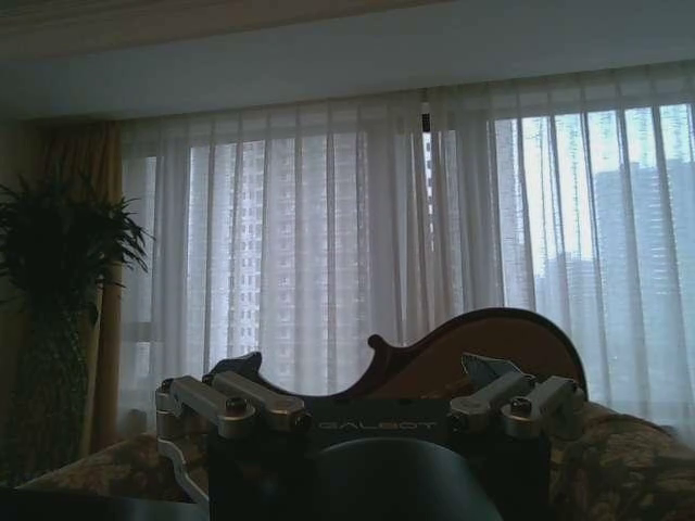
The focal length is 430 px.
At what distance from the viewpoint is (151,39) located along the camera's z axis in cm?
186.4

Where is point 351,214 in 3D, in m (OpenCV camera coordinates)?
(0.055, -0.291, 2.512)

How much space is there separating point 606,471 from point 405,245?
1.538 meters

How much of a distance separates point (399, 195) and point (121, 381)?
6.846ft

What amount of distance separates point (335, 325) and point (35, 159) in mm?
2241

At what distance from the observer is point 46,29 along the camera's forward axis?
1959mm

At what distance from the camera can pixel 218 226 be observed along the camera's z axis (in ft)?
8.721

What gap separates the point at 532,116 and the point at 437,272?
1049 millimetres

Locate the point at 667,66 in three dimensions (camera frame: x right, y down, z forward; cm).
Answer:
(176.4, -107.0, 228.3)

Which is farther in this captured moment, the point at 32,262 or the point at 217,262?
the point at 217,262

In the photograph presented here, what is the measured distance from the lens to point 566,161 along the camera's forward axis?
2340mm

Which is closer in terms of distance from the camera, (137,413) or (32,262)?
(32,262)

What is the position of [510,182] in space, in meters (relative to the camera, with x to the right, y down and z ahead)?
(0.953, -0.456, 2.386)

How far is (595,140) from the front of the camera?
7.607 feet

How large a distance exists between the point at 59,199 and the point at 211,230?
87.7 cm

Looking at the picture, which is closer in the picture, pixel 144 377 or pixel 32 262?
pixel 32 262

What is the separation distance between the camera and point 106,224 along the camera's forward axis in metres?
2.068

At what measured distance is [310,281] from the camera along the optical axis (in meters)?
2.509

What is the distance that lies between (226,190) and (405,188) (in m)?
1.117

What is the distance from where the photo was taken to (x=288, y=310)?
8.240 feet

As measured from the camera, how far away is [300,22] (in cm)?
173.9
